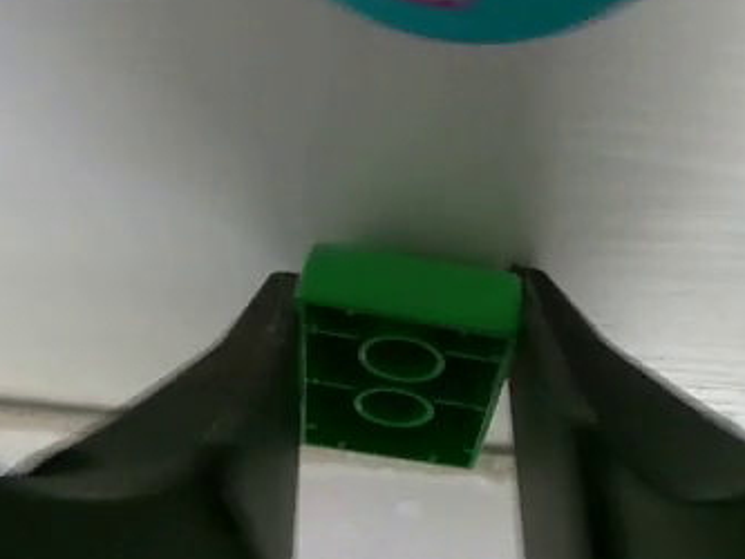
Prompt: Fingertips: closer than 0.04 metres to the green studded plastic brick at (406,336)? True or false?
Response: True.

